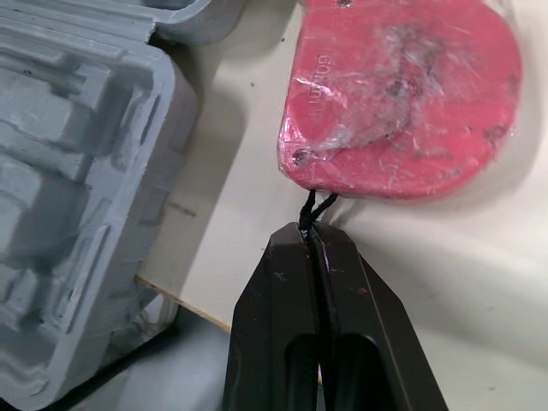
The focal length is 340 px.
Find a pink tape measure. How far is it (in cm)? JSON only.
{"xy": [402, 102], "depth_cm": 7.9}
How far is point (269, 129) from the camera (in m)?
0.109
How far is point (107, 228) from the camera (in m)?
0.099
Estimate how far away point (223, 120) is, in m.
0.114
